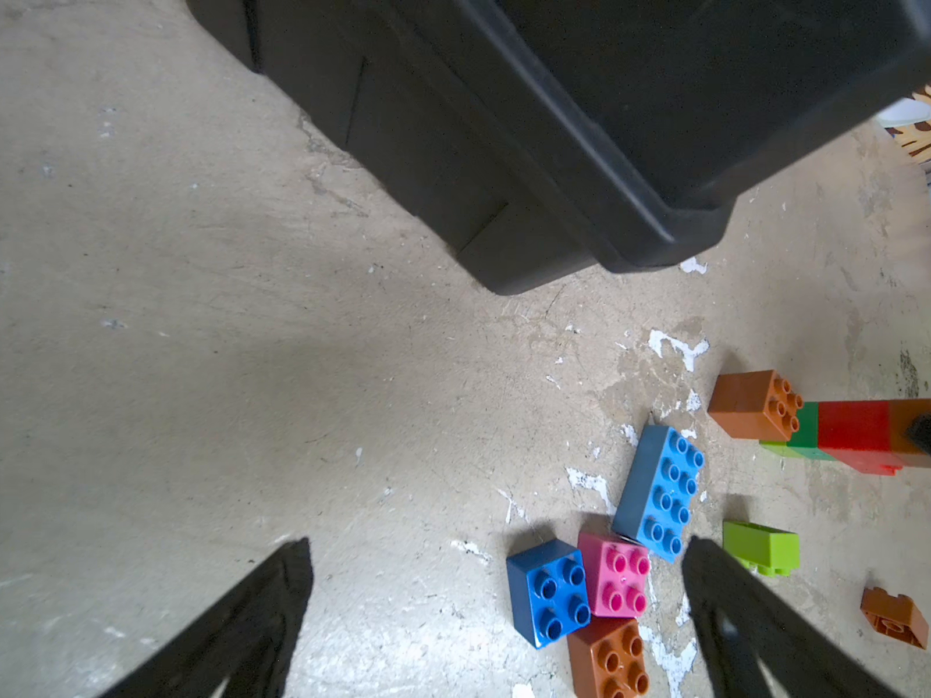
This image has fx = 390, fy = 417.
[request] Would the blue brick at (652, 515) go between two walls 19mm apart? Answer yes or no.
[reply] No.
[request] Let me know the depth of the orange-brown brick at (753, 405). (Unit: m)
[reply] 0.25m.
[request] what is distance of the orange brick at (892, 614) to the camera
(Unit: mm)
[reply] 321mm.
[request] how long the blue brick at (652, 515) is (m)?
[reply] 0.06m.
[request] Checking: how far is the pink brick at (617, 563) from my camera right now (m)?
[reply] 0.20m.
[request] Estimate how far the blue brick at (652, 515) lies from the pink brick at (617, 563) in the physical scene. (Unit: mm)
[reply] 33mm.
